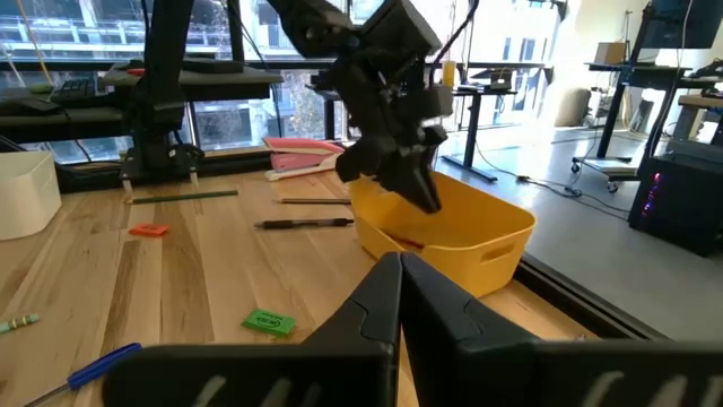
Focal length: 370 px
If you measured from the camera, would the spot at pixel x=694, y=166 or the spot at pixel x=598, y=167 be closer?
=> The spot at pixel x=694, y=166
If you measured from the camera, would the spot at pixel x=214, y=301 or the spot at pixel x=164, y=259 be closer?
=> The spot at pixel x=214, y=301
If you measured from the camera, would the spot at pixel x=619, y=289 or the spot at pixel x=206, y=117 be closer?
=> The spot at pixel x=619, y=289
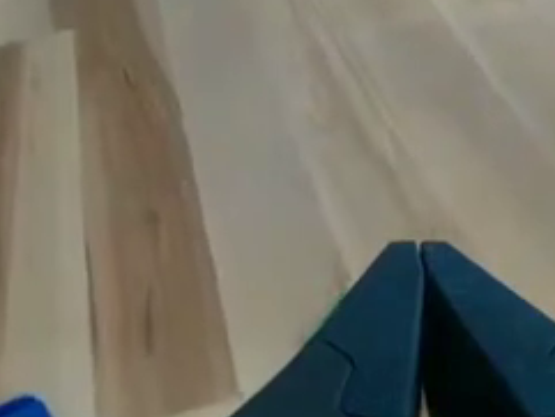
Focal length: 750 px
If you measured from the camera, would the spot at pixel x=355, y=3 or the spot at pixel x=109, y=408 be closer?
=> The spot at pixel x=109, y=408
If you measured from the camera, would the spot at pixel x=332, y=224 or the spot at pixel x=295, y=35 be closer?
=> The spot at pixel x=332, y=224
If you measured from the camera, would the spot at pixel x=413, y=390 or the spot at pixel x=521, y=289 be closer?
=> The spot at pixel x=413, y=390
